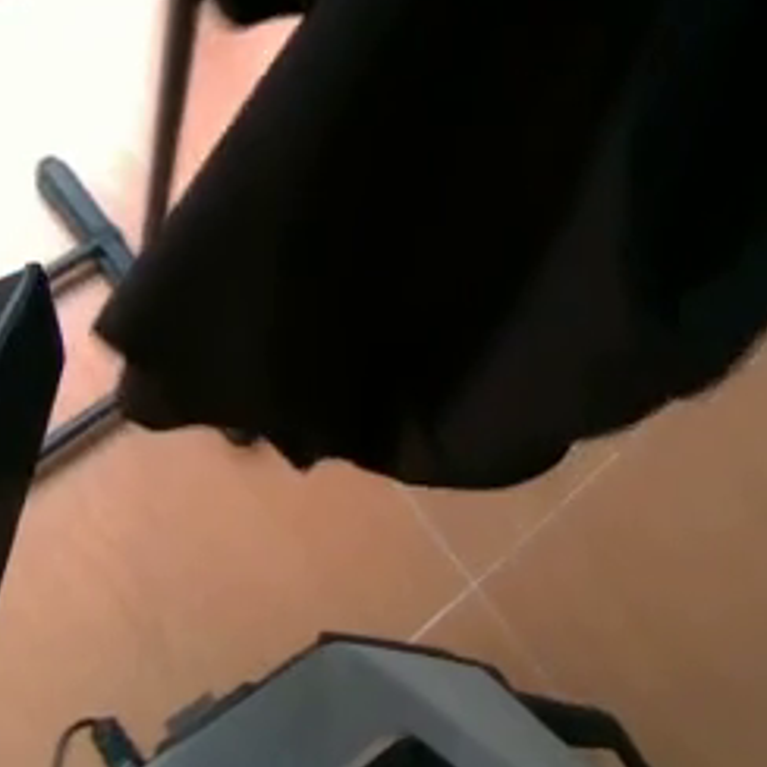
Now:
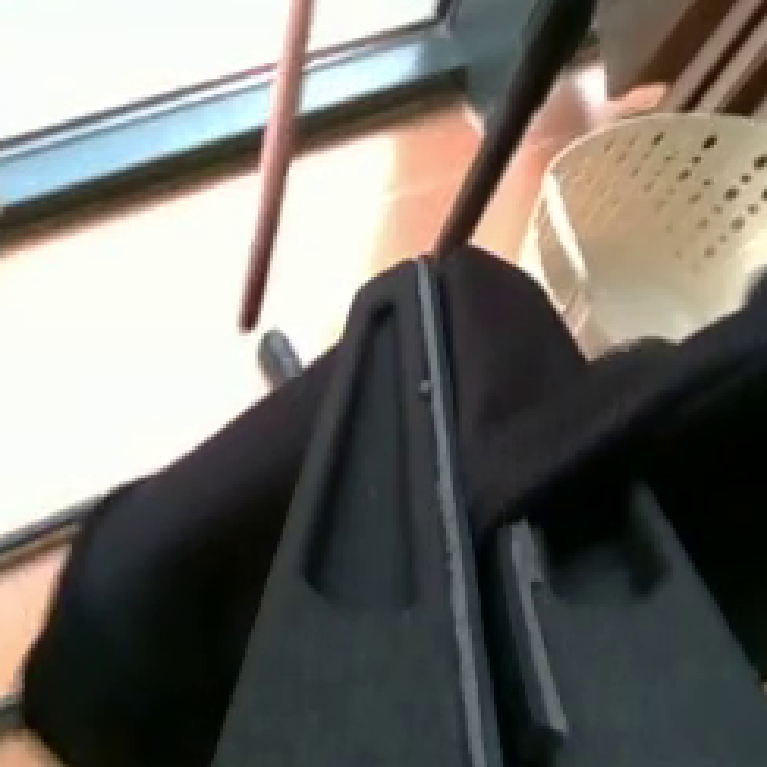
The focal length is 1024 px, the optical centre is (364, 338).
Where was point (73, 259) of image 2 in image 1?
out of view
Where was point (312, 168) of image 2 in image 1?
out of view
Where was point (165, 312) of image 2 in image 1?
out of view
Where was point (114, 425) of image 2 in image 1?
out of view
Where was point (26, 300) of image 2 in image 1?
out of view
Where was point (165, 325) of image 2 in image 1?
out of view
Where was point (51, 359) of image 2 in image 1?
out of view
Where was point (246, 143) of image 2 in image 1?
out of view
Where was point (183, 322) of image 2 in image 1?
out of view
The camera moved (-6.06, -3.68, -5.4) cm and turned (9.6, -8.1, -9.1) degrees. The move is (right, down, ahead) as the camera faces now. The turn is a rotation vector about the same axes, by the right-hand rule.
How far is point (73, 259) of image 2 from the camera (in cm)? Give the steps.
In image 1: out of view, so can't triangulate
Depth: about 135.1 cm
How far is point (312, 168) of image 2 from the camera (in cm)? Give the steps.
In image 1: out of view, so can't triangulate
Depth: about 150.0 cm
